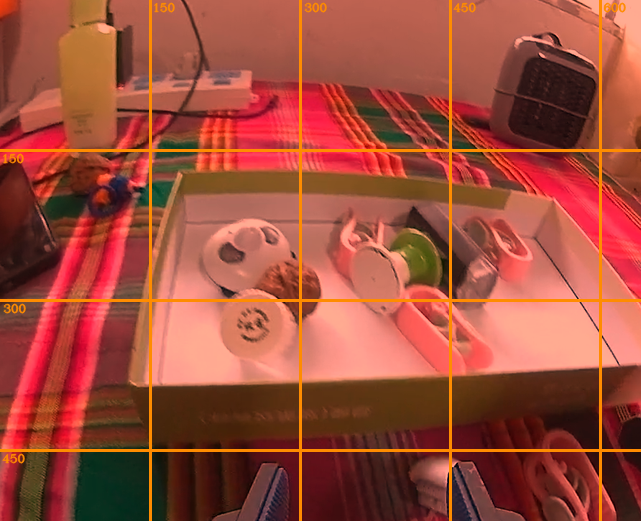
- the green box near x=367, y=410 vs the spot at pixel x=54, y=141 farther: spot at pixel x=54, y=141
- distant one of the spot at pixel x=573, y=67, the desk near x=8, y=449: spot at pixel x=573, y=67
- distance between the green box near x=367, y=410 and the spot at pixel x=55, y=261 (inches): 8
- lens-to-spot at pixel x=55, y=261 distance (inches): 9
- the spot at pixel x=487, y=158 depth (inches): 16
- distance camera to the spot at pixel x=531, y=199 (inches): 11
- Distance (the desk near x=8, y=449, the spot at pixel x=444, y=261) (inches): 9
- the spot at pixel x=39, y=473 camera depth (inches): 5
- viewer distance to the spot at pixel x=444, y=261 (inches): 9
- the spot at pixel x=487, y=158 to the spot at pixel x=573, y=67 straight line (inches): 6
